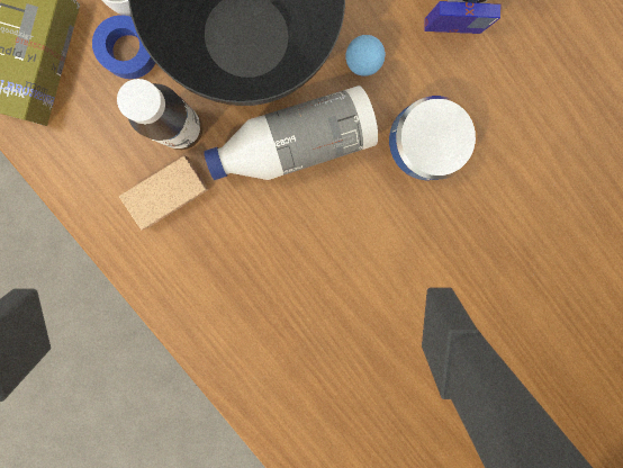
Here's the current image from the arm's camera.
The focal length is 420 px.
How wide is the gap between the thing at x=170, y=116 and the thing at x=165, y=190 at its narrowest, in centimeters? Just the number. 0.8
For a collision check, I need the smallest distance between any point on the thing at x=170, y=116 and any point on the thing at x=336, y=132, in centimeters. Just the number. 1.6
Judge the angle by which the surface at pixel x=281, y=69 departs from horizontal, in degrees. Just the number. 44
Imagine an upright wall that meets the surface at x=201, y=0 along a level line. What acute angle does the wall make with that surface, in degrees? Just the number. 45
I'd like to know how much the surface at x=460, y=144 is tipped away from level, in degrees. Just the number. 0
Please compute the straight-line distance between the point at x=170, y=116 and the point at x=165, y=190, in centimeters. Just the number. 10.7
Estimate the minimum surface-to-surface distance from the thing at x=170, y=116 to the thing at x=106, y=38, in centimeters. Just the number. 4.2
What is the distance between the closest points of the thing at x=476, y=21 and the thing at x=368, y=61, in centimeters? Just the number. 5.8
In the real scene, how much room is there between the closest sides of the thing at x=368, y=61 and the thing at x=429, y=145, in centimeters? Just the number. 4.8
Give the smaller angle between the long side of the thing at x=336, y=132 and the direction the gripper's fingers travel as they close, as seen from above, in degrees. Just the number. 18
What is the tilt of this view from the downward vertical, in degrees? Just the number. 8
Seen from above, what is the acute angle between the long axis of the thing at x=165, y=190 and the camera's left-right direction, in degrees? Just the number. 32
